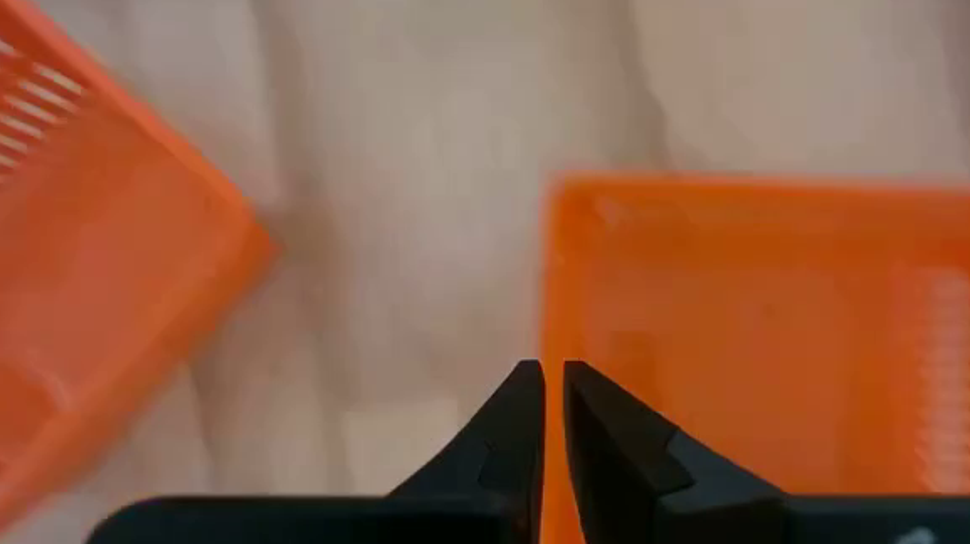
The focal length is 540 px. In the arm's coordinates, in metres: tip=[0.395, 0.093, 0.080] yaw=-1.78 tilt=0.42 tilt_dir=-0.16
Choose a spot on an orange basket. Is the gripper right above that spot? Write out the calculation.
Orange basket: pixel (120, 240)
Going straight down, the gripper lands at: (542, 352)
Error right in the image ≈ -0.152 m
Error up in the image ≈ 0.039 m
Image right, in the arm's axes = (cos(yaw), sin(yaw)) = (cos(-1.78), sin(-1.78)) = (-0.208, -0.978)
Image up, in the arm's axes = (-sin(yaw), cos(yaw)) = (0.978, -0.208)
Move = error right × image right + error up × image up = -0.152 × (-0.208, -0.978) + 0.039 × (0.978, -0.208) = (0.070, 0.141) m
New position = tip + move = (0.395, 0.093) + (0.070, 0.141) = (0.465, 0.234) m
Length of the move = √(0.070² + 0.141²) = 0.157 m
Lined up (within 0.02 m)? 0.157 ≥ 0.02, so no
